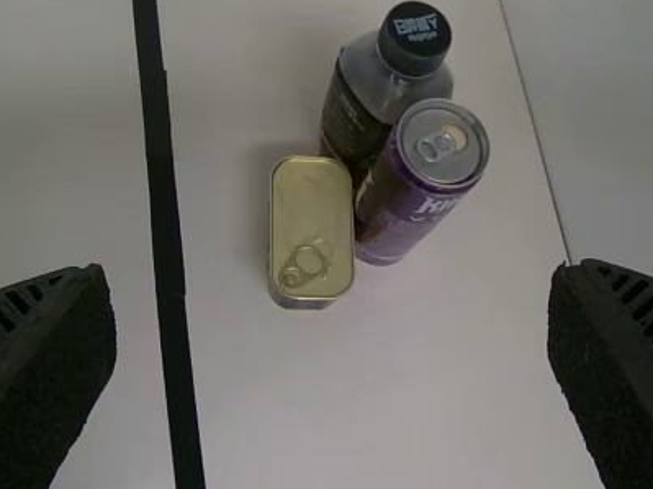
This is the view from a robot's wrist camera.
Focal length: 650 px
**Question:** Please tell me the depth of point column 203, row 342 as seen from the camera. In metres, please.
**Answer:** about 0.45 metres

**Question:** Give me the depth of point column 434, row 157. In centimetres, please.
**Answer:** about 35 centimetres

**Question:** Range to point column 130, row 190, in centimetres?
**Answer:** about 47 centimetres

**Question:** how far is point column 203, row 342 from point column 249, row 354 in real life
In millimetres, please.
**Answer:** about 32 millimetres

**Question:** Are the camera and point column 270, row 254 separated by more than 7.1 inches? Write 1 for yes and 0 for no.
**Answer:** 1

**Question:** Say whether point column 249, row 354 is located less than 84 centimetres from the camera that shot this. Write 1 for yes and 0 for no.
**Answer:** 1

